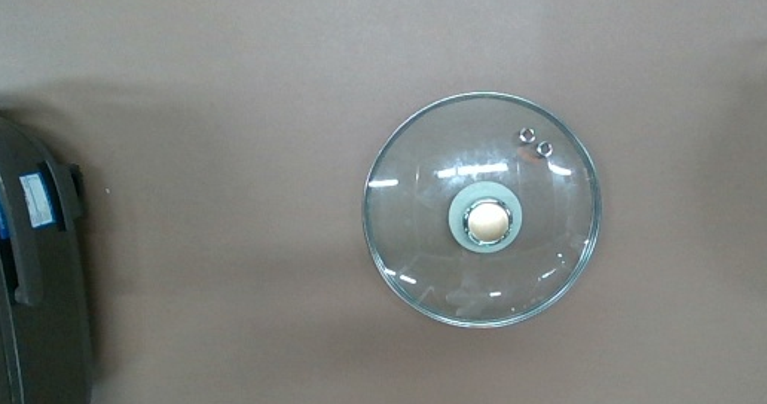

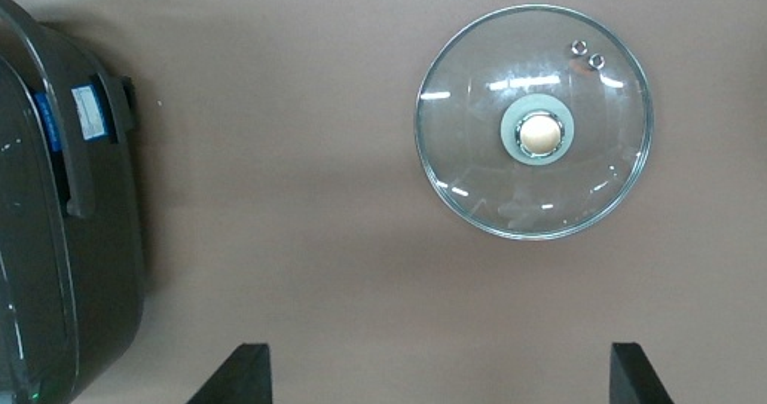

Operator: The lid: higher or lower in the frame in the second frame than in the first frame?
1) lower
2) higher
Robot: 2)
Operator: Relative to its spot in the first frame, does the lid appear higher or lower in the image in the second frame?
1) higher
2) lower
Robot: 1)
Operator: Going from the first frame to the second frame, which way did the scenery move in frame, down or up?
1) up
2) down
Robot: 1)
